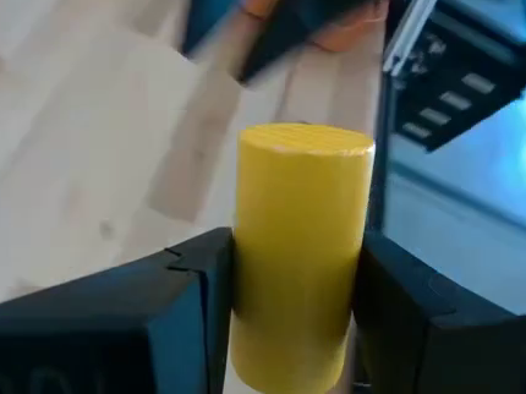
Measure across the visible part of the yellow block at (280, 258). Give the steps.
Real span ≈ 2.7 cm
Edges: (236, 256), (356, 262)
Span in the image = √((356 − 236)² + (262 − 256)²) = 120 px
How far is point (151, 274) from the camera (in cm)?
6.6
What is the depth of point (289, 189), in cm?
8.0
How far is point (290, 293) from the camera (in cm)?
8.4
